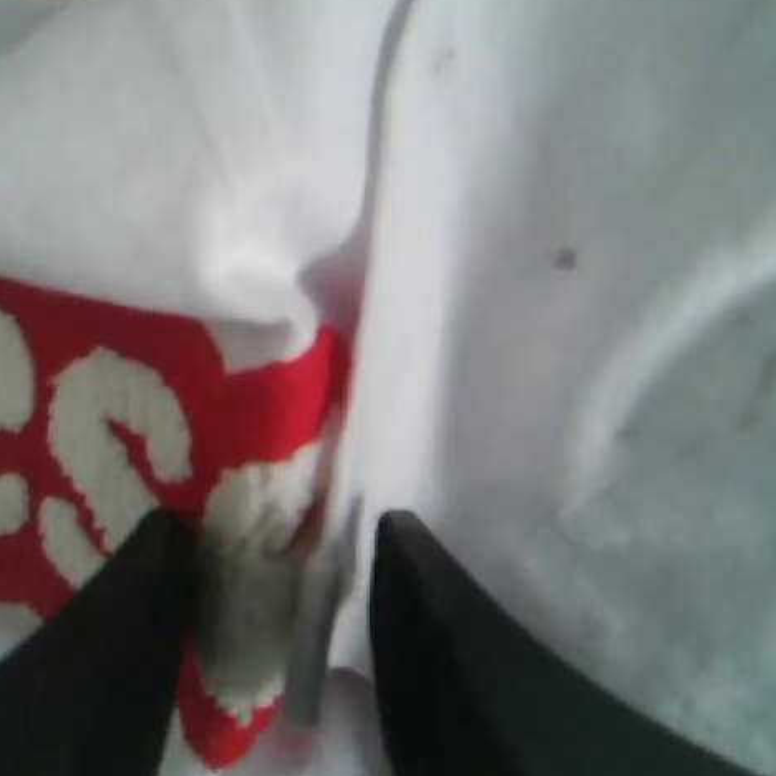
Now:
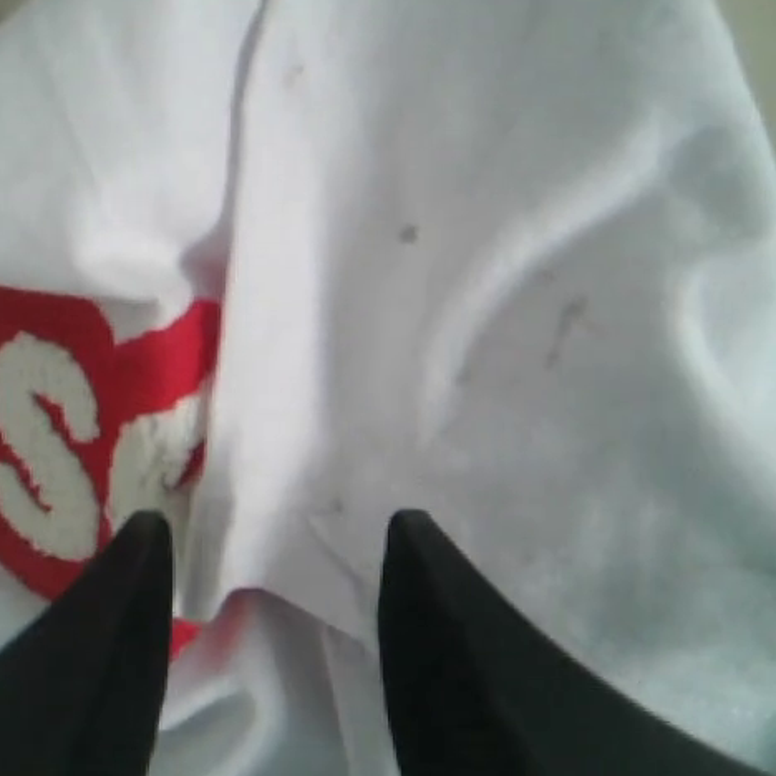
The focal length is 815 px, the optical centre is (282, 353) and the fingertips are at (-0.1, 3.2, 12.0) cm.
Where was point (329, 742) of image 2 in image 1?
out of view
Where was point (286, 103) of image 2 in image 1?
[431, 94]
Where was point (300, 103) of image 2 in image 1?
[448, 95]
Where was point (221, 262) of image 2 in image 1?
[354, 280]
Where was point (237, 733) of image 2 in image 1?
out of view
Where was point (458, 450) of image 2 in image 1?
[616, 522]
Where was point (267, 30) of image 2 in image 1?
[421, 7]
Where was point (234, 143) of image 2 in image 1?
[375, 139]
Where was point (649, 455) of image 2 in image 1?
out of view
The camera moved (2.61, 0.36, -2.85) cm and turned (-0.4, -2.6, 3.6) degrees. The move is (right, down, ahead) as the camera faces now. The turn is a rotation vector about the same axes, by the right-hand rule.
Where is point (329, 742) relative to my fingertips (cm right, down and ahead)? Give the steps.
Same point in image 1: out of view, so can't triangulate
Depth ~ 16.1 cm
Right of the camera = (x - centre x) * depth / focal length = (329 - 282) * 16.1 / 815 = 0.9 cm
Down from the camera = (y - centre y) * depth / focal length = (742 - 353) * 16.1 / 815 = 7.7 cm
From the fingertips = (right, down, depth) - fingertips = (0.9, 7.7, 16.1) - (-0.1, 3.2, 12.0) = (1.0, 4.5, 4.1) cm
Between the fingers? no
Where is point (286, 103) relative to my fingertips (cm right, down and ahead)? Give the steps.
Same point in image 1: (431, 94)
Lens distortion: small
Without the rotation = (431, 94) rotated by (0.4, 2.6, -3.6) degrees = (453, 75)
Shift in x = 453 - 286 = 167 px
Pixels from centre = 453 - 282 = 171 px
Depth = (focal length * move right - pixels from centre * move ahead) / shift = (815 * 2.61 - 171 * (-2.85)) / 167 = (2127.15 - (-487.35)) / 167 = 2614.5 / 167 = 15.7 cm
Right of the camera = (x - centre x) * depth / focal length = (286 - 282) * 15.7 / 815 = 0.1 cm
Down from the camera = (y - centre y) * depth / focal length = (103 - 353) * 15.7 / 815 = -4.8 cm
From the fingertips = (right, down, depth) - fingertips = (0.1, -4.8, 15.7) - (-0.1, 3.2, 12.0) = (0.2, -8.0, 3.7) cm
Between the fingers? no
